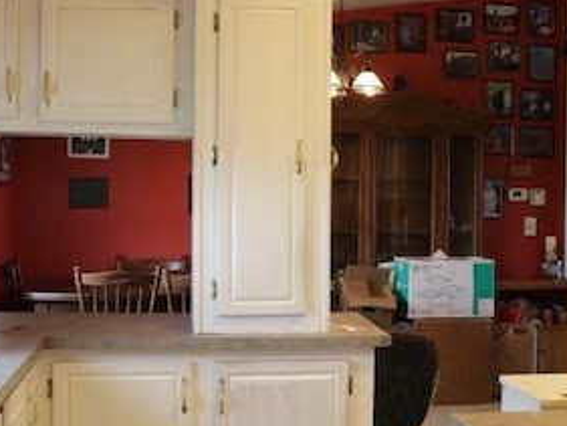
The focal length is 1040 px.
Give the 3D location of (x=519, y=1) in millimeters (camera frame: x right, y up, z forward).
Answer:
(1687, 1523, 7315)

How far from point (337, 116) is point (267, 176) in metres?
3.53

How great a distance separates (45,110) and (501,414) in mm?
1970

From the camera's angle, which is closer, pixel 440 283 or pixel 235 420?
pixel 235 420

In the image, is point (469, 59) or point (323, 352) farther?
point (469, 59)

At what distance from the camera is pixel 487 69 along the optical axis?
732 cm

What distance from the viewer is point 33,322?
3.86 metres

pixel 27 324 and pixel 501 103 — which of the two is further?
pixel 501 103

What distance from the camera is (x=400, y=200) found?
7.19 metres

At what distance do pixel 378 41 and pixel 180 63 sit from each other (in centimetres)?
382

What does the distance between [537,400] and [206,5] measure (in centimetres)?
172

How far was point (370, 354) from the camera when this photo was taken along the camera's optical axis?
3571 mm

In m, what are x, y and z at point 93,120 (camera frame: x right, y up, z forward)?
(-0.63, 0.31, 3.64)

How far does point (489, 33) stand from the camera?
7310mm

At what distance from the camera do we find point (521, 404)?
9.26 feet

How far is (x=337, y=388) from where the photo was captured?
3.55 metres

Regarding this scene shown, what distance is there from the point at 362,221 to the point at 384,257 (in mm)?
313

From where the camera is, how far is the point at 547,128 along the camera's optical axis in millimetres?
7332

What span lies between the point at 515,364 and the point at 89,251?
10.1ft

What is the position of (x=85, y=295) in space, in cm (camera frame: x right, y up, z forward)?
(-115, -49, 635)

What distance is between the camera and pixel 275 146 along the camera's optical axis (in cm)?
353
